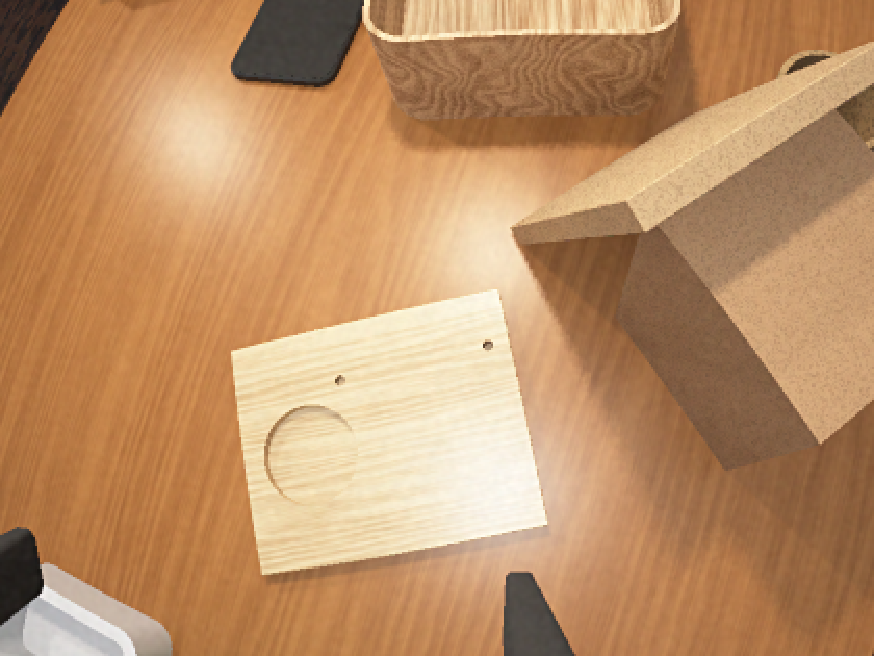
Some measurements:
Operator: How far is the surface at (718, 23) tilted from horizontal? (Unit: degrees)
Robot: 0
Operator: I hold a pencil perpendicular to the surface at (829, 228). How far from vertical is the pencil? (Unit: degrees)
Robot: 0
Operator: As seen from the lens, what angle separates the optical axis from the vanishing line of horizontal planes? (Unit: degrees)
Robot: 72
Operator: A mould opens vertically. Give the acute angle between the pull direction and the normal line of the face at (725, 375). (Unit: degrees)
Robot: 90
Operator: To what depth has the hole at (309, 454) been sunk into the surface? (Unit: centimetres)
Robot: 0.6
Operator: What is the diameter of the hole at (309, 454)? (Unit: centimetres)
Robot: 5.1
